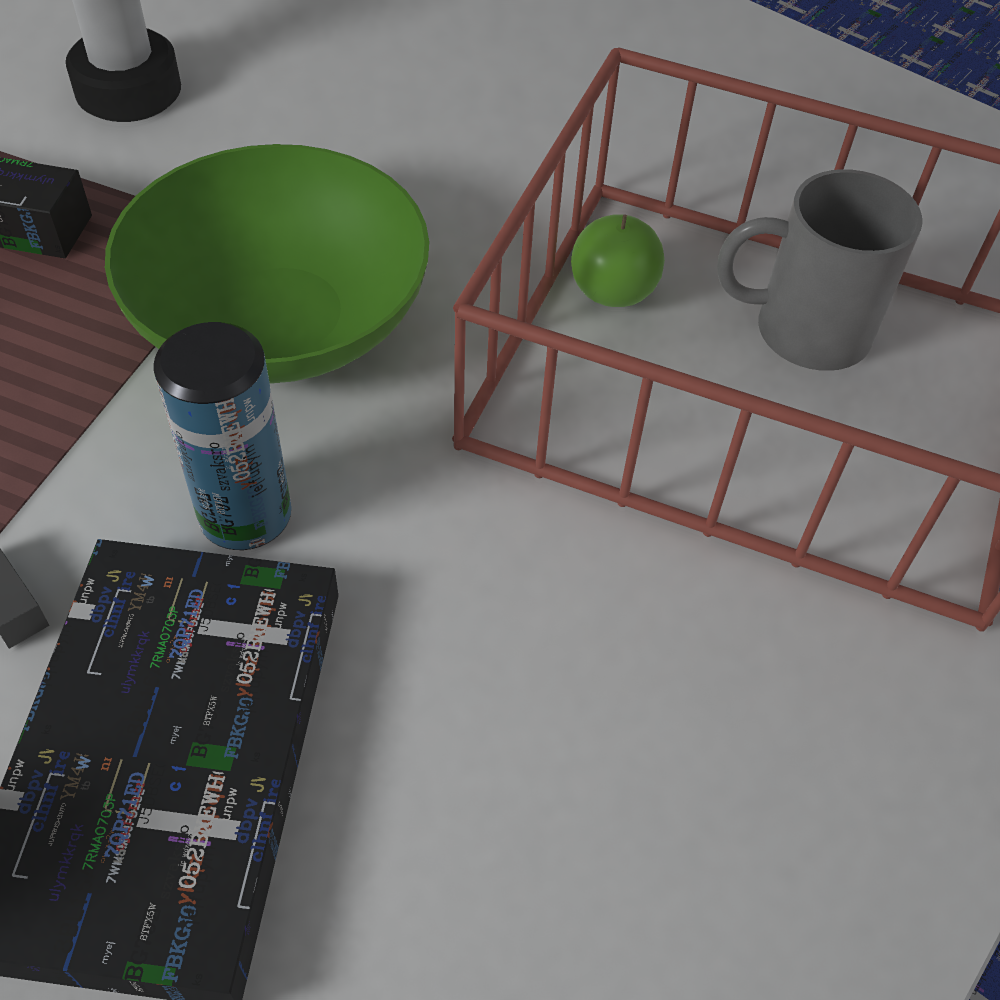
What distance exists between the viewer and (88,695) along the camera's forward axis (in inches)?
22.67

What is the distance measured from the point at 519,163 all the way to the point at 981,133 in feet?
1.195

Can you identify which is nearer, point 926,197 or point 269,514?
point 269,514

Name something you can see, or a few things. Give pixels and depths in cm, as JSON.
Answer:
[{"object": "mug", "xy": [823, 277], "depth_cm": 70.4}, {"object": "can", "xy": [225, 432], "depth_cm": 57.7}]

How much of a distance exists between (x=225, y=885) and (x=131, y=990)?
5.9cm

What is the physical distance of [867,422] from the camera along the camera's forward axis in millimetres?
738

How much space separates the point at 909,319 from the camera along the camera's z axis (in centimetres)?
79.3

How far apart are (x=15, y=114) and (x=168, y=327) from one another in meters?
0.283

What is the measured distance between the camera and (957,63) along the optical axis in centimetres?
248.0

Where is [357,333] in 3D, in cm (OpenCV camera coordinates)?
(-9.1, -10.6, 75.2)

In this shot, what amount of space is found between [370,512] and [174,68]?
0.423 meters

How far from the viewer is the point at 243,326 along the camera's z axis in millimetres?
757

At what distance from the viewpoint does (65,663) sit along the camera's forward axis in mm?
585

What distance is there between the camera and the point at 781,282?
736 mm

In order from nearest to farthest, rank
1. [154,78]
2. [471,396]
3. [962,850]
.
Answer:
1. [962,850]
2. [471,396]
3. [154,78]

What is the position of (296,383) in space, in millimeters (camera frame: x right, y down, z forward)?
(-127, -73, 739)

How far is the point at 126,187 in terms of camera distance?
841mm

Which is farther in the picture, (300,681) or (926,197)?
(926,197)
